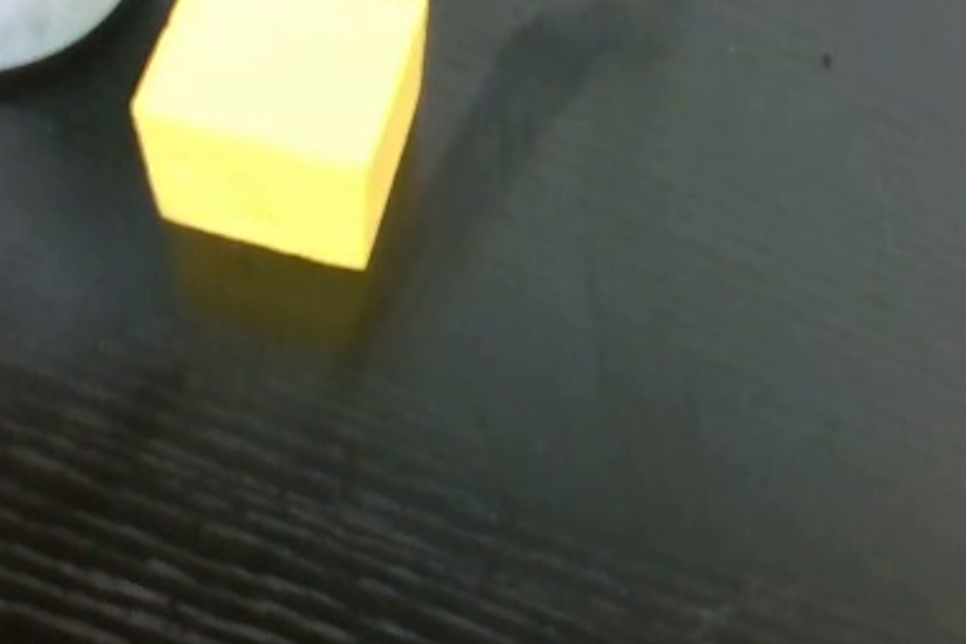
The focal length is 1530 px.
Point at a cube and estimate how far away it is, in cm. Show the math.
Pixel: (277, 95)
Edge pixels: (150, 58), (409, 130)
Span in pixels = √((409 − 150)² + (130 − 58)²) = 269 px
Real span ≈ 4.4 cm
Distance from the camera = focal length × real span / span in pixels = 1530 × 4.4 / 269 = 25.0 cm
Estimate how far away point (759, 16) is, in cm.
29.7
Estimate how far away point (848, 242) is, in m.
0.278
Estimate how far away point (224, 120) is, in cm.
23.1
